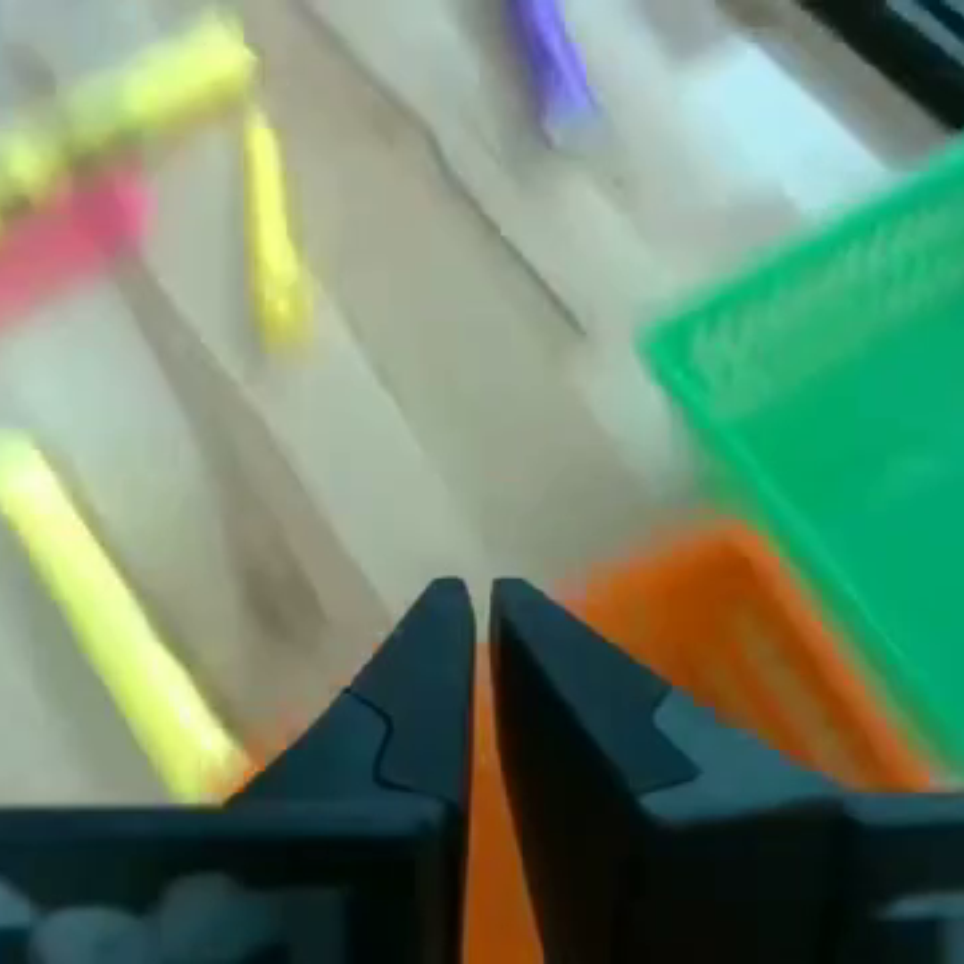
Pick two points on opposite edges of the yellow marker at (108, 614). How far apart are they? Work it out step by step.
Physical size ≈ 1.9 cm
Opposite edges: (74, 637), (134, 597)
Size in pixels = √((134 - 74)² + (637 - 597)²) = 72 px
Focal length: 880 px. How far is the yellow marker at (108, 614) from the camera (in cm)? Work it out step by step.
Depth = focal length · physical size / size in pixels = 880 · 1.9 / 72 = 23.2 cm
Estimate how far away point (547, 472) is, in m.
0.23
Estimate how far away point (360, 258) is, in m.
0.27
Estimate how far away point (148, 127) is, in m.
0.29
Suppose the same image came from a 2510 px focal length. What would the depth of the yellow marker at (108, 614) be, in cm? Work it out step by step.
Depth = focal length · physical size / size in pixels = 2510 · 1.9 / 72 = 66.2 cm
